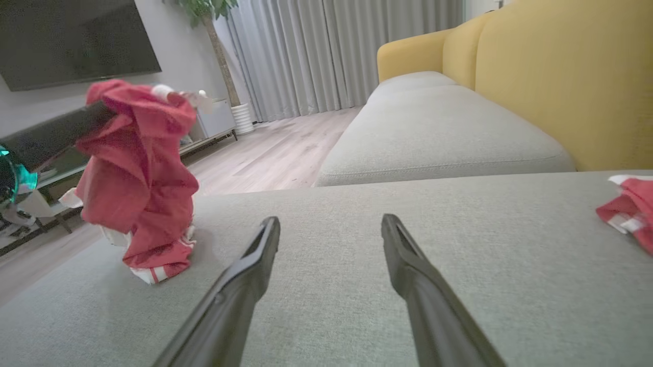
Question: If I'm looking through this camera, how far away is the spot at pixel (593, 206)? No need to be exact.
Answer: About 25cm.

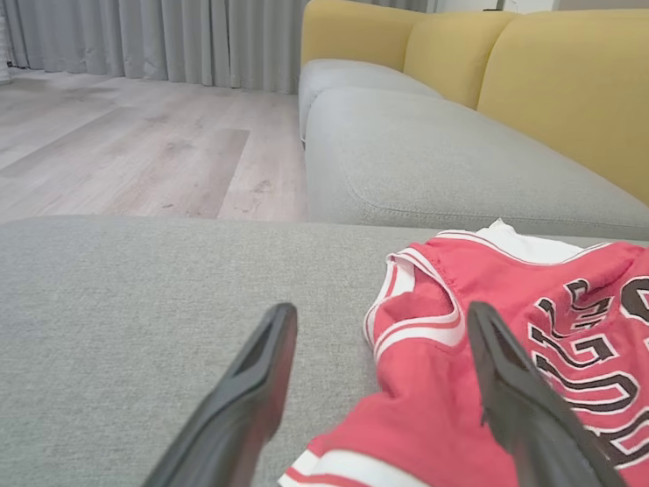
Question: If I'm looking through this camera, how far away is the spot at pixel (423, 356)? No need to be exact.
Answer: About 18cm.

